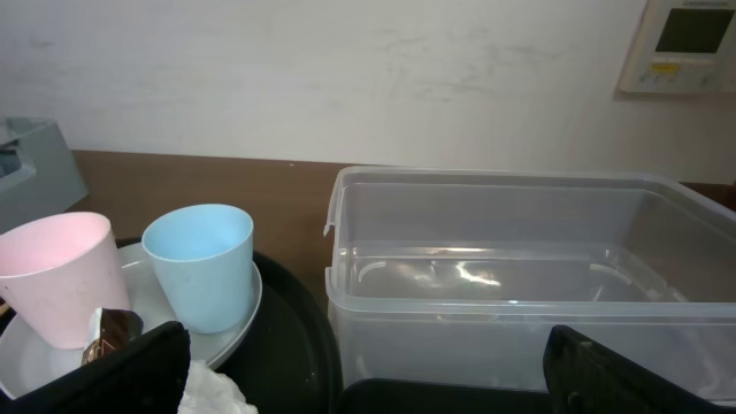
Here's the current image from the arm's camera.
Query: Measure the sideways offset of the plate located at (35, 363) from the jaws. No need to be exact. Say it as you would aloud.
Result: Left by nine inches
Query: Measure the sideways offset of the pink cup located at (62, 281) from the jaws. No need to be exact. Say it as you would aloud.
Result: Left by eight inches
Query: Measure the sideways offset of the blue cup located at (198, 239) from the jaws. No need to be exact. Say it as you would aloud.
Result: Left by five inches
Query: Compute the distance along the gripper's forward axis from the finger tips to the blue cup located at (198, 239). No need to be exact. Say it as you would aloud.
Result: Seven inches
Query: Does the TCP fall short of the pink cup located at (62, 281) after 3.5 inches along its heading? True or false?
Result: True
Query: What's the remaining forward stroke to the plate? No need to be exact. Say it as you would aloud.
Result: Five inches
